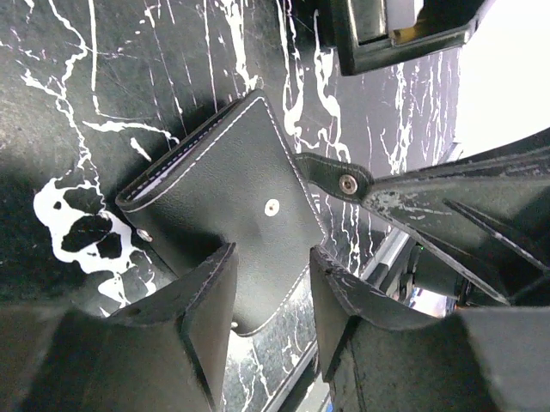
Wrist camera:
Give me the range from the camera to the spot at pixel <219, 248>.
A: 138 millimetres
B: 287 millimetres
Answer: A
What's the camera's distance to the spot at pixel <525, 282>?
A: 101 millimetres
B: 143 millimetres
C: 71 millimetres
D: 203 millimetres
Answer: B
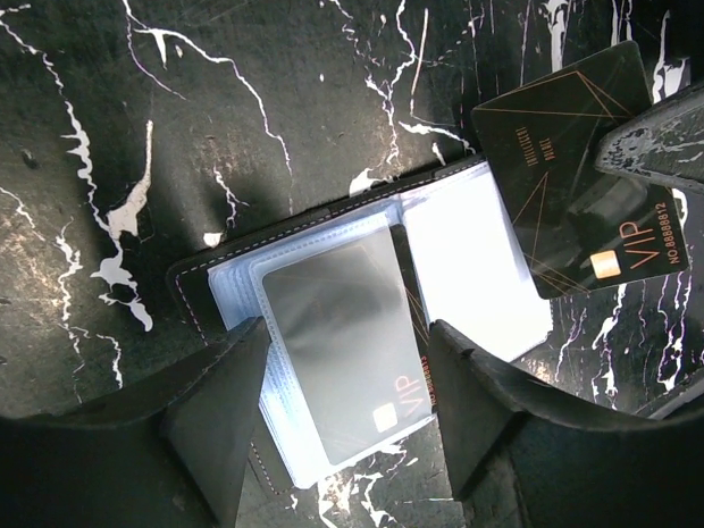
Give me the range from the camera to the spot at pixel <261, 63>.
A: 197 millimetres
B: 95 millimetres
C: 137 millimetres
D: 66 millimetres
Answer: C
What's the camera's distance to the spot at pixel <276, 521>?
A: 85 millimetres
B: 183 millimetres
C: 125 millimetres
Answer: B
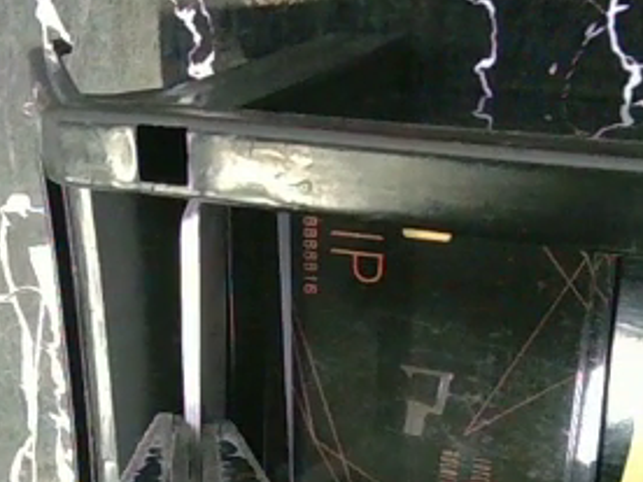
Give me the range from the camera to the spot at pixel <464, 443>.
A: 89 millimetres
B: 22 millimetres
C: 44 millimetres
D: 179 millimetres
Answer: D
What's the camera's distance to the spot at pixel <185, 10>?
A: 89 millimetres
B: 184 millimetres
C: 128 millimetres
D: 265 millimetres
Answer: B
